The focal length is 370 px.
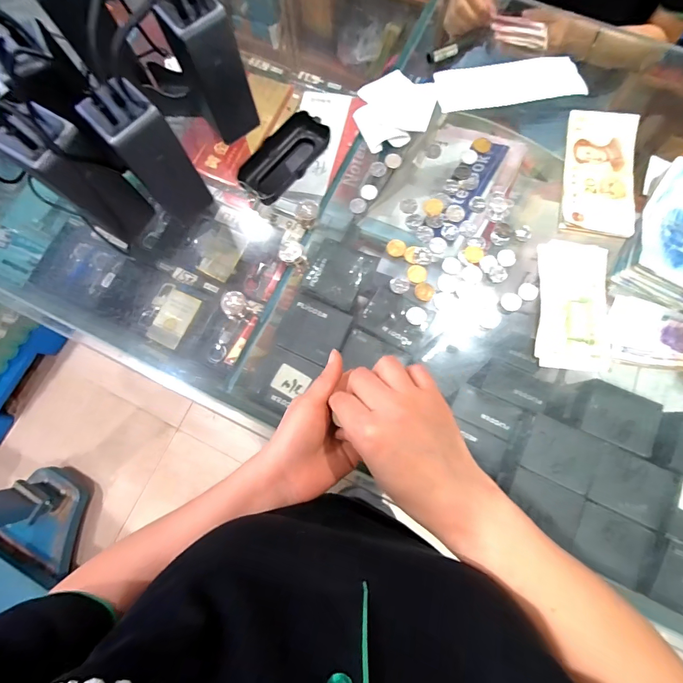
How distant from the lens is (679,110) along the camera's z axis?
116.2 cm

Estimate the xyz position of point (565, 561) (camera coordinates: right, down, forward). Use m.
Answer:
(0.148, 0.146, 0.246)

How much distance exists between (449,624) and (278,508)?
0.145 m

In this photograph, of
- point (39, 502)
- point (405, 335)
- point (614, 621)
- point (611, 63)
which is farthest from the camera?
point (39, 502)

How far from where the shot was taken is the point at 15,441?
53.82 inches

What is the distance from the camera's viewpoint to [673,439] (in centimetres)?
39.2

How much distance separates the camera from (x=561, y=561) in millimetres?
244

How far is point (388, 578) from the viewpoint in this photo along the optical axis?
208mm

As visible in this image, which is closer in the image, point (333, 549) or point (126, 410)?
point (333, 549)

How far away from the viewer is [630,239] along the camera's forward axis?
38.1cm

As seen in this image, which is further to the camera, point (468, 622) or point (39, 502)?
point (39, 502)

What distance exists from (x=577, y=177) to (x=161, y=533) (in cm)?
53.2

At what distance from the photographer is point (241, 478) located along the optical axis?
29.4 cm

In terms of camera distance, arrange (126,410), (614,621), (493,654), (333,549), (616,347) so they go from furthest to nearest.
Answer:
(126,410) > (616,347) > (614,621) > (333,549) > (493,654)

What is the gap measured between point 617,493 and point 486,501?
9.72 inches

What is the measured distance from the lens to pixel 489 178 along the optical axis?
0.548 meters

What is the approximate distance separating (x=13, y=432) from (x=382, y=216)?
1.594 metres

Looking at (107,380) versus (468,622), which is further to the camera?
(107,380)

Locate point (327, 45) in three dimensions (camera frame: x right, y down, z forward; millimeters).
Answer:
(-57, -1186, 1484)

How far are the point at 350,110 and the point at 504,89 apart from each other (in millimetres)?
270

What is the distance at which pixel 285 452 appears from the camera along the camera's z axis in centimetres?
29.1

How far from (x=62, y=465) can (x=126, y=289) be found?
3.677ft

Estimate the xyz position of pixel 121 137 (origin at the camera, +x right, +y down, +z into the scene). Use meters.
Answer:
(-0.170, -0.157, 0.286)
